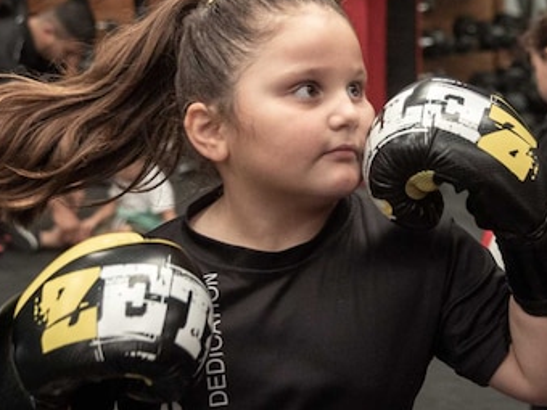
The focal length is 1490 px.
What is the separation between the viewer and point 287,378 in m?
1.45

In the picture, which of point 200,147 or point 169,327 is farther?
point 200,147

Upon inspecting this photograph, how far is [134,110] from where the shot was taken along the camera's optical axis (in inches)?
67.7

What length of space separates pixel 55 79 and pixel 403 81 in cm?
541

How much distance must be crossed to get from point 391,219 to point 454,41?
8.14m

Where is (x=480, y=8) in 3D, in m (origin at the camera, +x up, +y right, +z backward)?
(1.38, 1.46, -10.52)

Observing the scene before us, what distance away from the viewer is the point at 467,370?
1.50 meters

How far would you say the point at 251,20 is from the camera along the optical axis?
1541 mm

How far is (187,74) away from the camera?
1623mm

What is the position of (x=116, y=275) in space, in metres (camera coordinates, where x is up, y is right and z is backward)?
(-0.06, -0.14, -1.37)

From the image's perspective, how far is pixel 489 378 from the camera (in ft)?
4.89

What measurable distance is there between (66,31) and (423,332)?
4.69 metres

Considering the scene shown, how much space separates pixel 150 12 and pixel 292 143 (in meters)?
0.34

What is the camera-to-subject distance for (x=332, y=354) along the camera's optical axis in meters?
1.47

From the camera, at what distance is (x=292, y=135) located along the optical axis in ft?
4.82

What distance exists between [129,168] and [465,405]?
2.63 metres

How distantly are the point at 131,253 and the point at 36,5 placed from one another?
286 inches

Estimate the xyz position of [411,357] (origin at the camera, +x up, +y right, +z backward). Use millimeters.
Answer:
(-155, 139, -1501)

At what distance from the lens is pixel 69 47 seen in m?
2.59
